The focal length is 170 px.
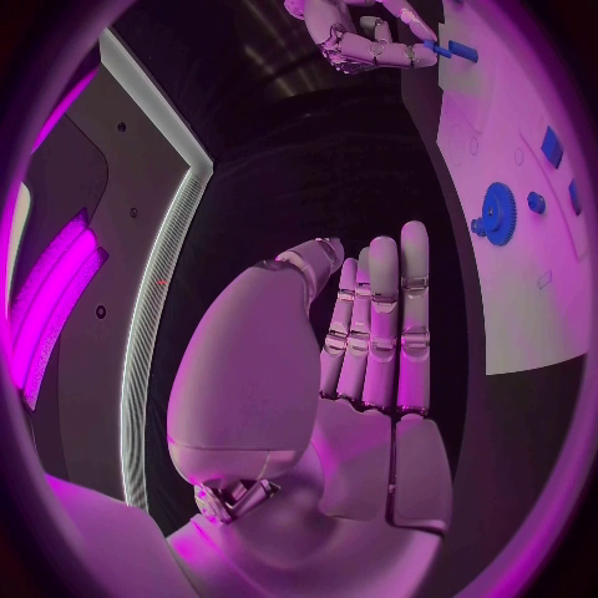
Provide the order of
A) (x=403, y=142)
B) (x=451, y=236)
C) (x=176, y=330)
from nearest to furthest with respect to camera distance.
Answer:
(x=451, y=236) < (x=403, y=142) < (x=176, y=330)

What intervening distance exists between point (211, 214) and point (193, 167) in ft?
2.146

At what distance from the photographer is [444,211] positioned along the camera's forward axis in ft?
1.987

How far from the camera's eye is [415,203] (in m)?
0.675

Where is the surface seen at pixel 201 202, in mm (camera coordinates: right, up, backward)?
(-943, 738, -1341)

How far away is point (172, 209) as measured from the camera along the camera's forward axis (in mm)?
1227

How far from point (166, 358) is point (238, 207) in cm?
109.8

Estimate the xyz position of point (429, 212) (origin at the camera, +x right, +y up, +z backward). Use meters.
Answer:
(0.613, 0.339, -0.643)

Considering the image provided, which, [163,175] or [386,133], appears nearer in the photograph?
[386,133]

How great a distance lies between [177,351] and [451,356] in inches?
61.55

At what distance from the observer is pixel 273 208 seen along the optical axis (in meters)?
0.966

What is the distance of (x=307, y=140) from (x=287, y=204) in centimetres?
48.8

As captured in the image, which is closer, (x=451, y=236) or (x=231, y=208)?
(x=451, y=236)

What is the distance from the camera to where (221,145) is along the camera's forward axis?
1.319 m

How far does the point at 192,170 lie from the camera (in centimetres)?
134.6

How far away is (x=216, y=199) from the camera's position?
1239 mm

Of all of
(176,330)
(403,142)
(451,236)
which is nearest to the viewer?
(451,236)

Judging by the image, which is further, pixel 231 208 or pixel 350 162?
pixel 231 208

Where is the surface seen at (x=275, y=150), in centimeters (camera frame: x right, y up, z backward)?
(-19.5, 91.7, -110.0)

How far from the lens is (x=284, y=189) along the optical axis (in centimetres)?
96.9

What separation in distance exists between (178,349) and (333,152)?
150.5cm

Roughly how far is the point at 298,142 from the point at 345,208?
0.643m

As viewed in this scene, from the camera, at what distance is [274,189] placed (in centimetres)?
100.1
